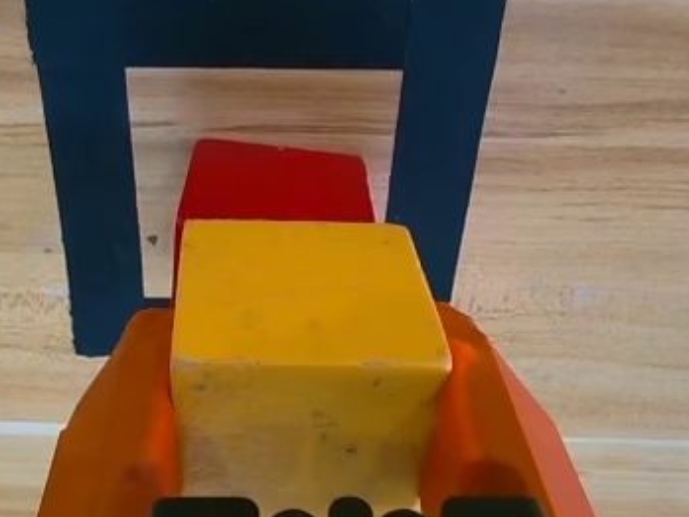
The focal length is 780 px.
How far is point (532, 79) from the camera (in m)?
0.173
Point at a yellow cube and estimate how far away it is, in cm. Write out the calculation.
Pixel: (308, 358)
Edge pixels: (172, 369), (449, 369)
Apparent span = 449 - 172 = 277 px
Actual span ~ 4.0 cm
Distance = focal length * actual span / apparent span = 780 * 4.0 / 277 = 11.3 cm
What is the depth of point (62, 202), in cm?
19.3
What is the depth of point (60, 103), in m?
0.179
